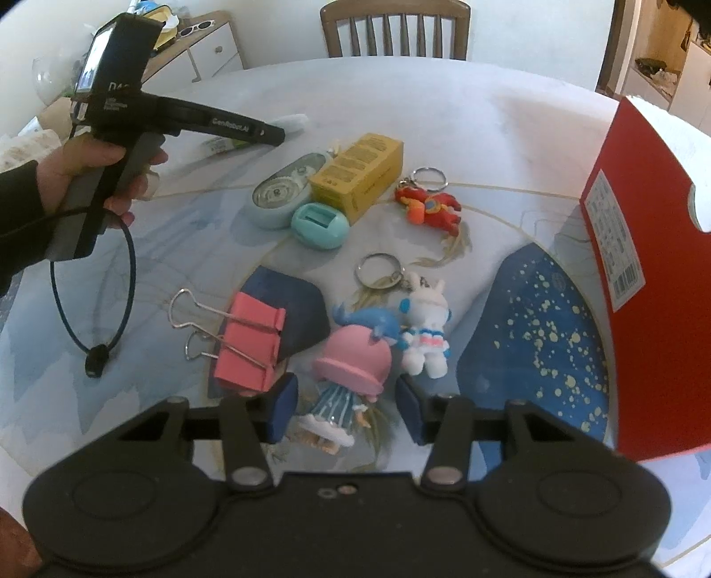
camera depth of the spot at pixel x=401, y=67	35.9 centimeters.
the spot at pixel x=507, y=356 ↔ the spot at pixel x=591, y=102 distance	43.0 centimeters.
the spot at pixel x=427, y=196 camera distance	21.9 centimeters.
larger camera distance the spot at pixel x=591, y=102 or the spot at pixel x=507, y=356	The spot at pixel x=591, y=102.
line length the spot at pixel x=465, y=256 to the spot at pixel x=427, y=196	5.1 centimeters.
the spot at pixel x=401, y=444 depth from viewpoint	15.6 centimeters.
